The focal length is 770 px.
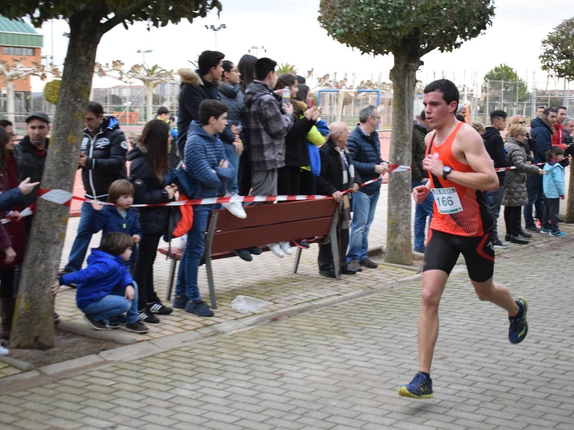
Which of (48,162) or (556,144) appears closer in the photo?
(48,162)

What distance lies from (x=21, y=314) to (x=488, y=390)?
11.6 feet

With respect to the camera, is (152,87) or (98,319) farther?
(152,87)

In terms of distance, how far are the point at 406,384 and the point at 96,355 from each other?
245 cm

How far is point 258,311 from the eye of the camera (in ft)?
25.0

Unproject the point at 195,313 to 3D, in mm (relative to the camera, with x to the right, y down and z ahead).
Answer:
(-868, 936, 7343)

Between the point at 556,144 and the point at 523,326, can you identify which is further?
the point at 556,144

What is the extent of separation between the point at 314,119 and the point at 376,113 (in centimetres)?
106

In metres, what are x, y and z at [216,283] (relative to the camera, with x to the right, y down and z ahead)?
(-0.80, 0.78, 8.81)

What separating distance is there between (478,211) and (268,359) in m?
2.01

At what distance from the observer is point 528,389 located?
5364 millimetres

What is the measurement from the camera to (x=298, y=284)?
347 inches

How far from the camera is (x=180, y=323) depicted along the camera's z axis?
708 cm

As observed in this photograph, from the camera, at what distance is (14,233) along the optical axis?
6282mm

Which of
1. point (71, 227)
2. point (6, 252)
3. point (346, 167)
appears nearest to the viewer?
point (6, 252)

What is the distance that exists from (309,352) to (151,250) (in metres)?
1.85

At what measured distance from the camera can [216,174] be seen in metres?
7.42

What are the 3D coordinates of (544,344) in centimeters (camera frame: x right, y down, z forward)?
(217, 110, 649)

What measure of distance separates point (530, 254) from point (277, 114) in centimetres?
495

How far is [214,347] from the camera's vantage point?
6.44 metres

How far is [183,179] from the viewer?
24.4 feet

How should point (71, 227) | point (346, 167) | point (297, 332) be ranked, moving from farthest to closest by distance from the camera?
point (71, 227), point (346, 167), point (297, 332)

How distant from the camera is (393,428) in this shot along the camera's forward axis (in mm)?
4658
